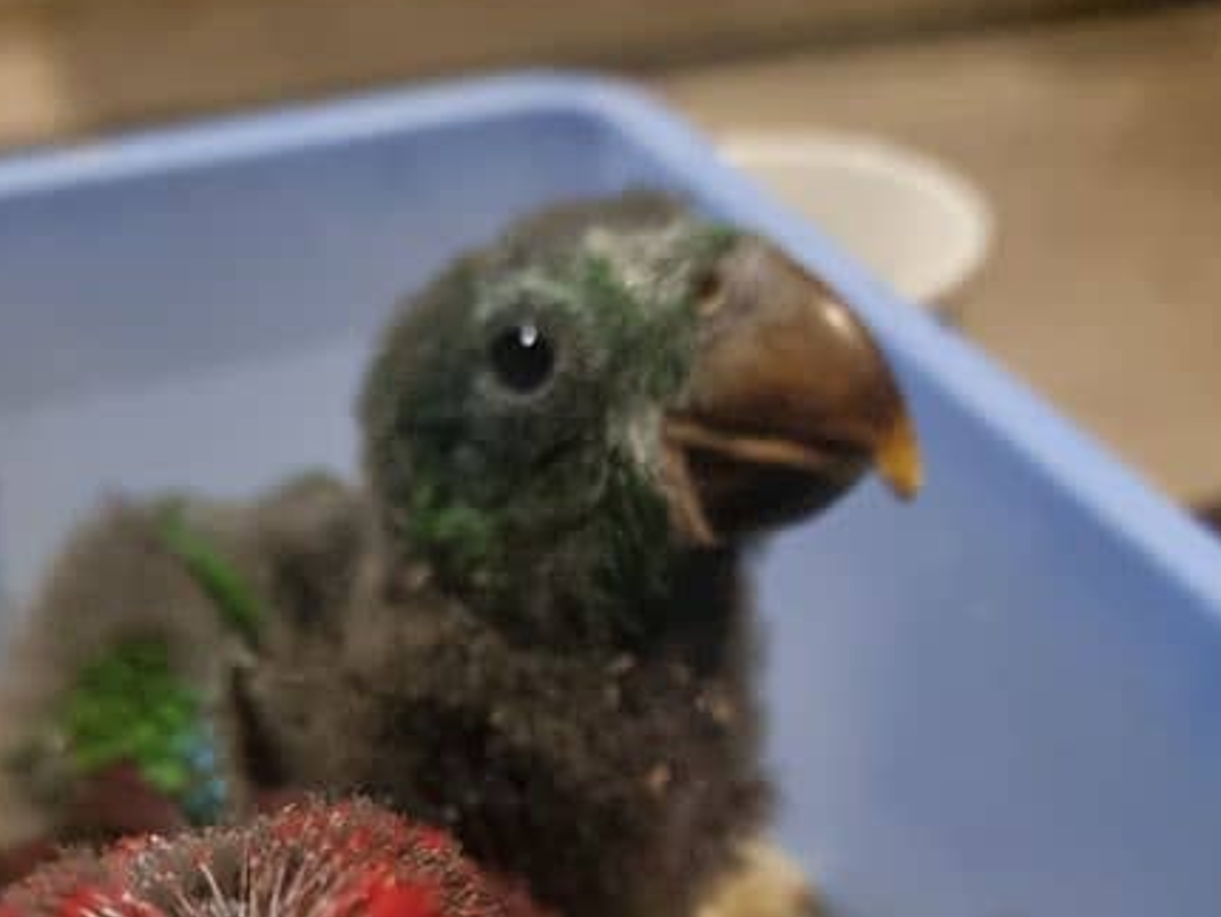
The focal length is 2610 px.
i need the depth for the white plastic bowl located at 875,205
Measure in centimetres. No need to be exact. Return JSON.
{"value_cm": 38}

